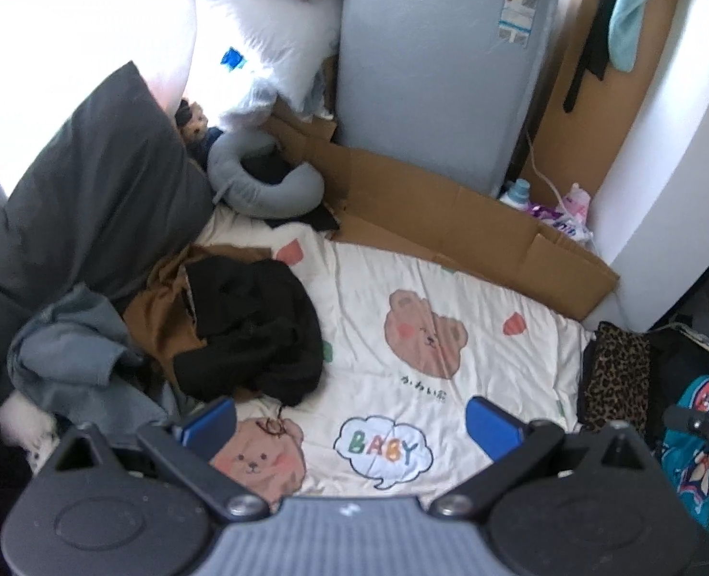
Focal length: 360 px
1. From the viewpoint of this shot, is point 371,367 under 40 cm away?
No
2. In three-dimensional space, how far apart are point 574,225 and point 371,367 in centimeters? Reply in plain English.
I'd say 61.2 cm.
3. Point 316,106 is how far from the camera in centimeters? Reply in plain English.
Estimated at 80.0 cm.
